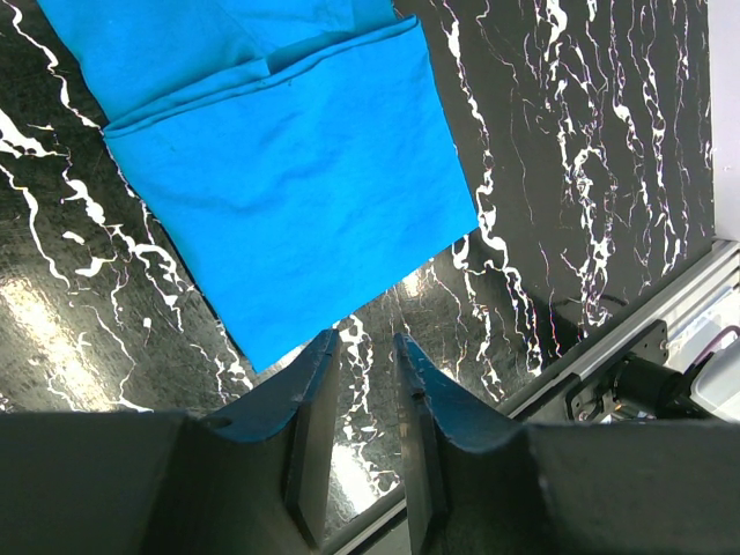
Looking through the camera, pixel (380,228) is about 352 mm away.
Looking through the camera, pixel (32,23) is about 241 mm away.
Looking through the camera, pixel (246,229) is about 303 mm away.
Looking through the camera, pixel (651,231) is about 566 mm away.
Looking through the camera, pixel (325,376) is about 115 mm away.
